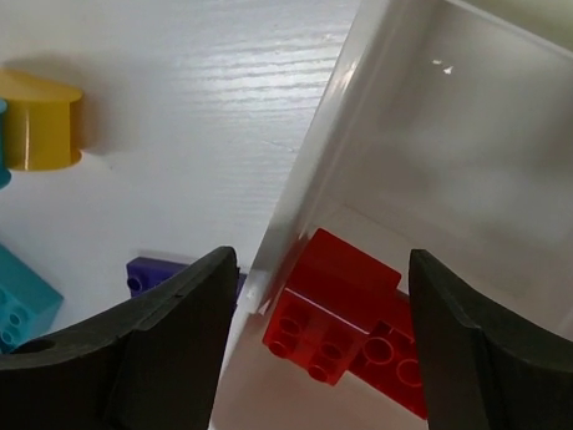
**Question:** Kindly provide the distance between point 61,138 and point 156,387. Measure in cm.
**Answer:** About 16.4 centimetres

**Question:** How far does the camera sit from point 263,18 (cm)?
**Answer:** About 19.0 centimetres

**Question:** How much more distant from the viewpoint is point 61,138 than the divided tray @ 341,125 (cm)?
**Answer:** About 8.9 centimetres

